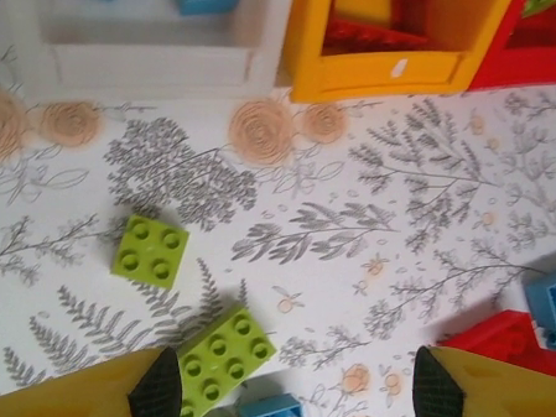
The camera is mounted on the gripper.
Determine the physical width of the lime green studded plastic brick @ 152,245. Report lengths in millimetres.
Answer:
about 31 mm
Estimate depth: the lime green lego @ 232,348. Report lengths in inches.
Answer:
about 10.0 in
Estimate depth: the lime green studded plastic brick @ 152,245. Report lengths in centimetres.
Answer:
about 24.5 cm
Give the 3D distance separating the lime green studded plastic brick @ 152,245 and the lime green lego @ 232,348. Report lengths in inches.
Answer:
about 2.7 in
